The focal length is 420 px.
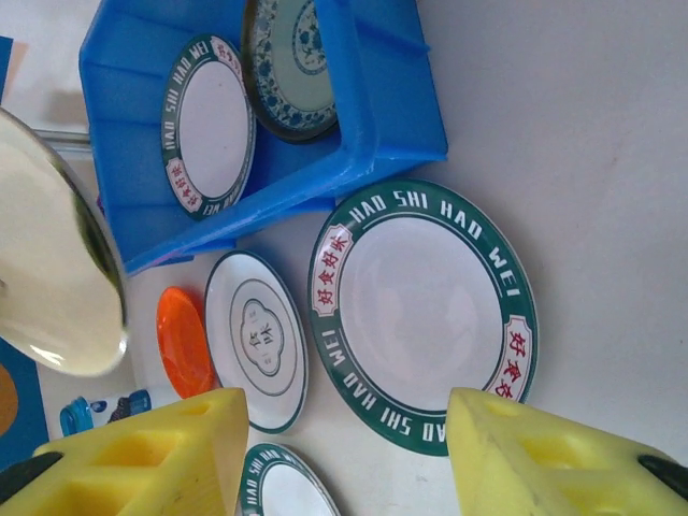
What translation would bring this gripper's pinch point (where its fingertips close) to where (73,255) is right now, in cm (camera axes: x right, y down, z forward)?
(-12.7, -3.5, 10.2)

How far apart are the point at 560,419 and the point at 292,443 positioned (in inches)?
15.05

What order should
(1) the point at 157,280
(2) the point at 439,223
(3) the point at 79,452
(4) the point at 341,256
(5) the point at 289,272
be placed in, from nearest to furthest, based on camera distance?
(3) the point at 79,452 → (2) the point at 439,223 → (4) the point at 341,256 → (5) the point at 289,272 → (1) the point at 157,280

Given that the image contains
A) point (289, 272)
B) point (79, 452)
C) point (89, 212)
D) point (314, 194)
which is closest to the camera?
point (79, 452)

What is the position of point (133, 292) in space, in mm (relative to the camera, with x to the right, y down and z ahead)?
(-344, 58, 695)

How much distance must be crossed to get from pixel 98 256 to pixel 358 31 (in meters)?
0.161

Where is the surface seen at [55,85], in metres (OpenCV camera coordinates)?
(-0.439, -0.264, 0.641)

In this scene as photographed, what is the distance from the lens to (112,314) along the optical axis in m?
0.200

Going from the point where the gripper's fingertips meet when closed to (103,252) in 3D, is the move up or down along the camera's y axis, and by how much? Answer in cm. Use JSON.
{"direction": "up", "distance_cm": 3.6}

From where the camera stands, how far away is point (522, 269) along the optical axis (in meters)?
0.215

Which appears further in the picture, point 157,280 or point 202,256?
point 157,280

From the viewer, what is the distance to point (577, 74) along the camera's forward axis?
20.3 cm

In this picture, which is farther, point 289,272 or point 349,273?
point 289,272

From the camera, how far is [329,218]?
1.029 feet

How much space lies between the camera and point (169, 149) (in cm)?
48.1

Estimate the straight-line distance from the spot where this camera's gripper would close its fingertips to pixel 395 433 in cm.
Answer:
22.1

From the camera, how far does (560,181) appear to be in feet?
0.703

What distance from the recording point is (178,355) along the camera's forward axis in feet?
1.870

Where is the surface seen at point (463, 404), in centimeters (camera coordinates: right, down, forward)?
(2.3, 2.8, 8.1)

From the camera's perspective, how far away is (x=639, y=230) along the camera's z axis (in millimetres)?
193

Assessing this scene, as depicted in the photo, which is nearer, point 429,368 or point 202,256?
point 429,368

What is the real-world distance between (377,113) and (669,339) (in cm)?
17.1

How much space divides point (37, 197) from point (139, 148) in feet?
1.027

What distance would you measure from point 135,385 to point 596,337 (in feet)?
2.505

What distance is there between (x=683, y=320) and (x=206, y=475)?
208mm

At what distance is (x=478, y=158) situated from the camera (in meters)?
0.244

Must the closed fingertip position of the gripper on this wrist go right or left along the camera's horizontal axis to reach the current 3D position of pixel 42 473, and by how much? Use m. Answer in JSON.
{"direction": "left", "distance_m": 0.044}
